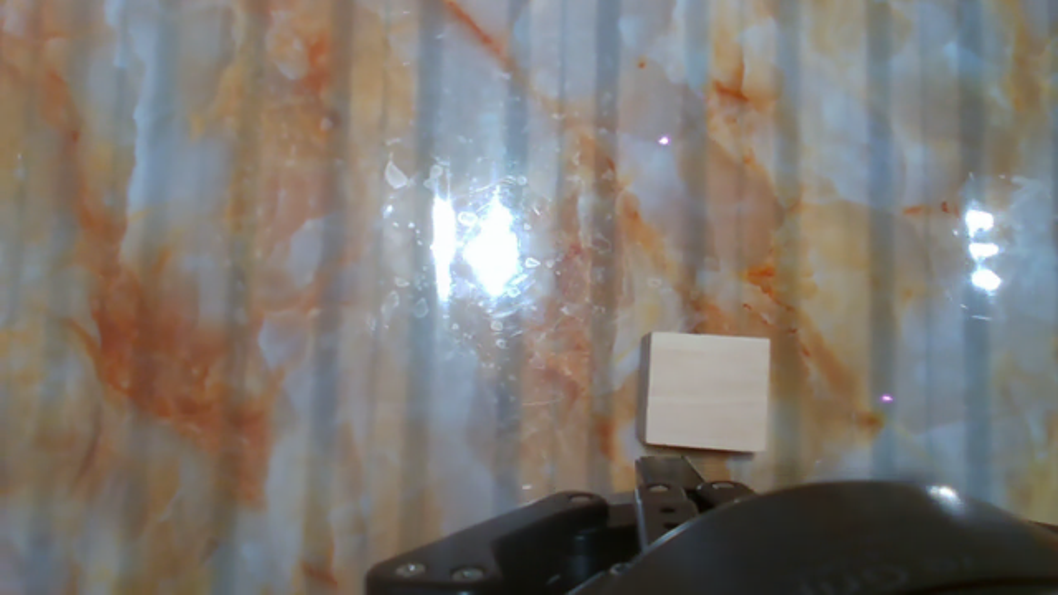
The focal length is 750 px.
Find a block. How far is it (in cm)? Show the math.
Position in the image: (703, 372)
Edges: (641, 388), (768, 395)
Span in the image = √((768 - 641)² + (395 - 388)²) = 127 px
Real span ≈ 5.4 cm
Depth = focal length · real span / span in the image = 750 · 5.4 / 127 = 31.9 cm
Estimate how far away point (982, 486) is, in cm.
36.0
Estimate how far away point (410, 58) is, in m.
0.382
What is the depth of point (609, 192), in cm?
37.5
